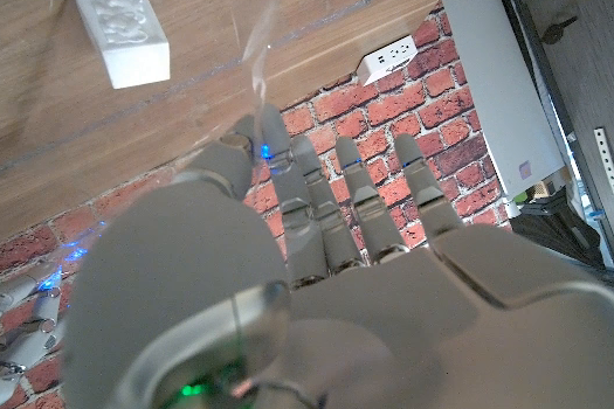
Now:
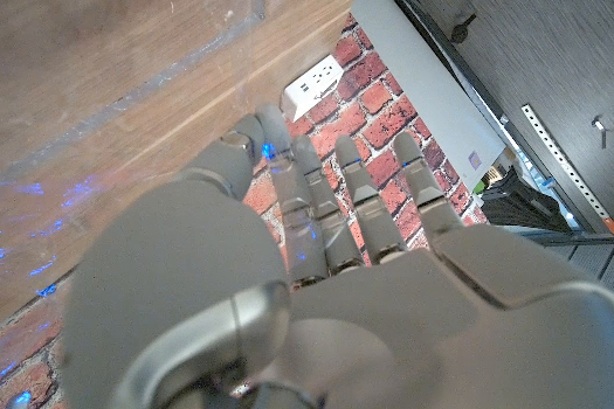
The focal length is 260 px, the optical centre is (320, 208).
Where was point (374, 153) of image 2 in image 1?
[423, 131]
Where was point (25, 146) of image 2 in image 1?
[214, 63]
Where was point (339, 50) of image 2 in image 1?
[419, 32]
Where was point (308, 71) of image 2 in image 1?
[387, 46]
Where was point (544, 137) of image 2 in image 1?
[608, 166]
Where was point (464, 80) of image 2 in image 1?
[543, 85]
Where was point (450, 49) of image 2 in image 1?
[538, 49]
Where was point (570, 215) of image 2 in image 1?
[608, 253]
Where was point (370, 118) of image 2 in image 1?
[428, 100]
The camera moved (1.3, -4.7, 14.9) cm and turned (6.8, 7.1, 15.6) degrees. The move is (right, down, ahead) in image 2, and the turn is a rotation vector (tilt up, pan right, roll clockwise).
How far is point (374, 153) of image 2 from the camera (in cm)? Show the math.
In image 1: (423, 131)
Lens distortion: small
With the camera's turn undone = (423, 131) rotated by (-6.8, -7.1, -15.6) degrees = (367, 147)
Disparity in x = 367 - 374 = -7 px, too small to triangulate
Depth by eye ≈ 65.9 cm
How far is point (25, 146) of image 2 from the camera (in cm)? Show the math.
In image 1: (214, 63)
Lens distortion: small, but non-square pixels can throw off triangulation
Depth by eye ≈ 22.8 cm
